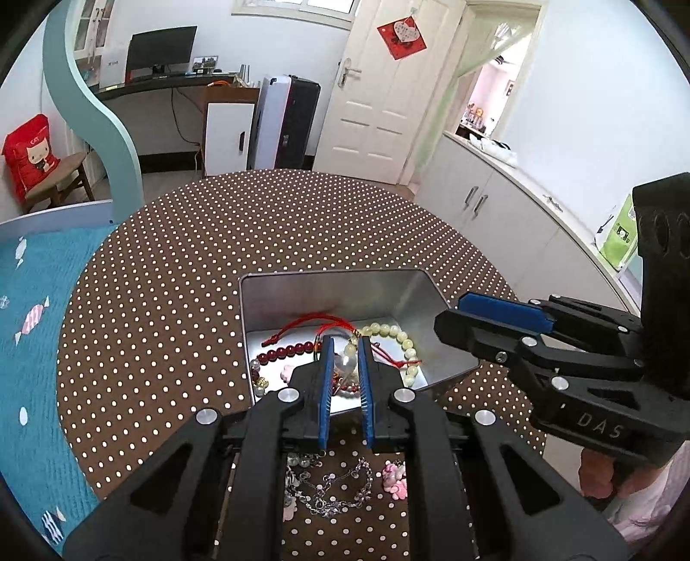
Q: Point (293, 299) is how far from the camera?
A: It's about 18.5 cm away.
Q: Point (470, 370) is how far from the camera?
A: It's about 14.9 cm away.
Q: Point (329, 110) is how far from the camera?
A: It's about 173.7 cm away.
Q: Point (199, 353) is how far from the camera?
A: It's about 17.6 cm away.
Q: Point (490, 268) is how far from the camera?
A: It's about 38.5 cm away.
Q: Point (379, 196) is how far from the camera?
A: It's about 44.1 cm away.
